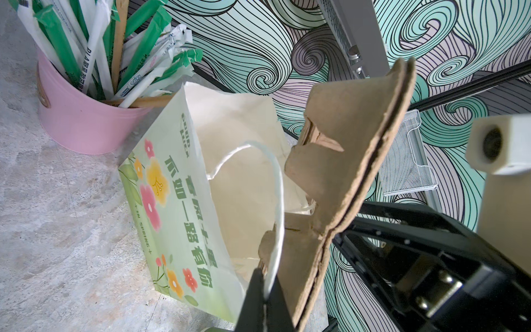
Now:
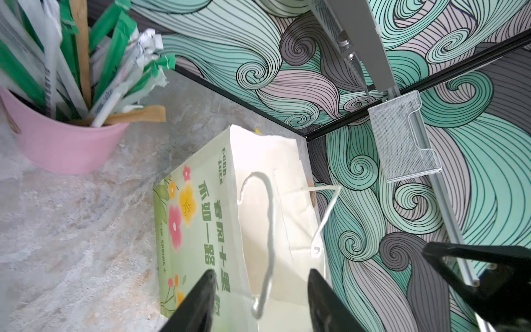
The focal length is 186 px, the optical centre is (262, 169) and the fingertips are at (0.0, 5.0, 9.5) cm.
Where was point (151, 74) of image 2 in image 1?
[182, 63]
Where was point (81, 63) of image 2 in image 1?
[115, 48]
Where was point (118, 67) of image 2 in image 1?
[147, 56]
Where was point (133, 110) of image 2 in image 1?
[161, 95]
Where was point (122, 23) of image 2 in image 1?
[158, 16]
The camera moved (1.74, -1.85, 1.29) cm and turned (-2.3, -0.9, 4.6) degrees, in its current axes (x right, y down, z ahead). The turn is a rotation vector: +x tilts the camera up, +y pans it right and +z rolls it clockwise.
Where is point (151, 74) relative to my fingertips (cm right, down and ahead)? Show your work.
Same point in image 1: (182, 63)
Lens distortion: small
With the camera's turn undone = (182, 63) rotated by (2.3, 0.9, -4.6) degrees = (175, 61)
Shift in x = 175 − 151 = 24 px
Pixels from centre = 175 − 262 = -87 px
Depth = (focal length × move right − pixels from centre × move ahead) ÷ shift = (186 × 1.74 − (-87) × 1.29) ÷ 24 = (323.64 − (-112.23)) ÷ 24 = 435.87 ÷ 24 = 18.2 cm
Right of the camera ≈ -10.8 cm
Down from the camera ≈ -8.7 cm
From the fingertips = (right, down, depth) − fingertips = (-10.8, -8.7, 18.2) − (0.0, 5.0, 9.5) = (-10.8, -13.7, 8.7) cm
Would closing now pinch that exact spot? no
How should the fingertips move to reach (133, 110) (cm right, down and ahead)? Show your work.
Same point in image 1: (161, 95)
Lens distortion: small
With the camera's turn undone = (161, 95) rotated by (2.3, 0.9, -4.6) degrees = (157, 95)
Shift in x = 157 − 133 = 24 px
Pixels from centre = 157 − 262 = -105 px
Depth = (focal length × move right − pixels from centre × move ahead) ÷ shift = (186 × 1.74 − (-105) × 1.29) ÷ 24 = (323.64 − (-135.45)) ÷ 24 = 459.09 ÷ 24 = 19.1 cm
Right of the camera ≈ -13.2 cm
Down from the camera ≈ -5.7 cm
From the fingertips = (right, down, depth) − fingertips = (-13.2, -5.7, 19.1) − (0.0, 5.0, 9.5) = (-13.2, -10.7, 9.6) cm
Would closing now pinch that exact spot? no
